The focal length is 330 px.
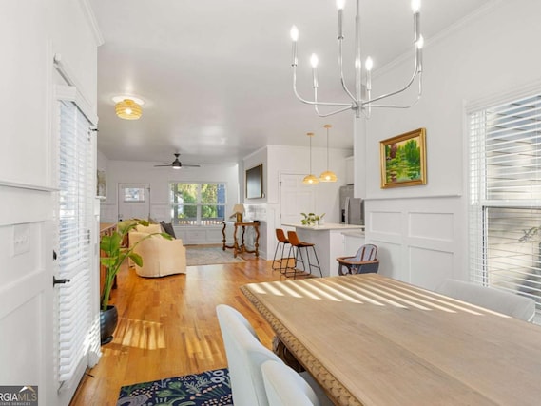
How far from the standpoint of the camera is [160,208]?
33.6 feet

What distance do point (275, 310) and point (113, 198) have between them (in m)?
9.48

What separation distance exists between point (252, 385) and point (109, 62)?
3265 millimetres

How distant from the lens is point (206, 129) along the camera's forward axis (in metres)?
5.89

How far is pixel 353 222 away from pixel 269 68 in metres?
4.80

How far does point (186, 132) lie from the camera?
20.0 ft

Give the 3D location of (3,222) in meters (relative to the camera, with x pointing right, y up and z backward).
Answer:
(-0.89, -0.06, -1.13)

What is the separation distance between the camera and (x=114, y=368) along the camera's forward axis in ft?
8.00

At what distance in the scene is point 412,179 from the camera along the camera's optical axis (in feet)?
9.46

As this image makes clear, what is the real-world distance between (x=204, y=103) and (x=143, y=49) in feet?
4.87

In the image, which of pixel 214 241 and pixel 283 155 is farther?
pixel 214 241

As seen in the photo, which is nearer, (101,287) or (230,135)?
(101,287)

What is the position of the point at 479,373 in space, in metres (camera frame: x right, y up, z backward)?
(0.56, -0.46, -0.86)

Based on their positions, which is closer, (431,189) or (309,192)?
(431,189)

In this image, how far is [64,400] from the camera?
1866 millimetres

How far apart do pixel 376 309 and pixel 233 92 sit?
3.27m

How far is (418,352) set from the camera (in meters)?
1.00

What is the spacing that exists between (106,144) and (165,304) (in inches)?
184

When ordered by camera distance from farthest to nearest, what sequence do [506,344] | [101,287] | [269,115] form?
[269,115], [101,287], [506,344]

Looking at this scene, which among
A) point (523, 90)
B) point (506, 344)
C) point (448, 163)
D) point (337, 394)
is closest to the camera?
point (337, 394)

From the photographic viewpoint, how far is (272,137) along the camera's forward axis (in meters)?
6.55

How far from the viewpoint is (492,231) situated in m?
2.32

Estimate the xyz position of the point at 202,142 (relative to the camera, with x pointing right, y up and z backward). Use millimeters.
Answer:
(-1415, 1282, -6966)
